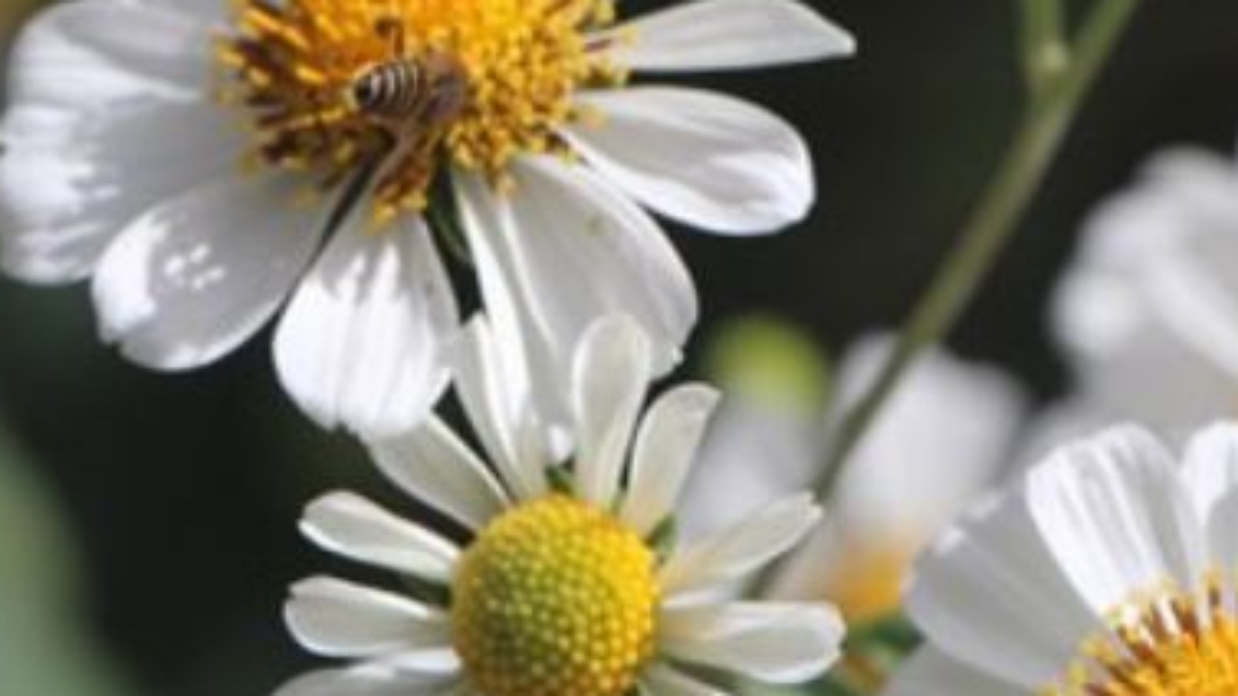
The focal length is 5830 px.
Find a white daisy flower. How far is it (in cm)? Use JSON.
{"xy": [398, 103], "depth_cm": 29.1}
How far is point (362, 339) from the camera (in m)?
0.29
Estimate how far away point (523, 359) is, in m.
0.29
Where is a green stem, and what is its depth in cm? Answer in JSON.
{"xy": [1026, 152], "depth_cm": 29.9}
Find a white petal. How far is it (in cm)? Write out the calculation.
Position in the image: (697, 155)
Opposite edges: (573, 126), (816, 195)
Size in the image = √((816 - 573)² + (195 - 126)²) = 253 px
True size ≈ 1.3 cm
Depth = focal length · true size / size in the image = 5830 · 1.3 / 253 = 30.0 cm
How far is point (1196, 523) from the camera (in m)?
0.28
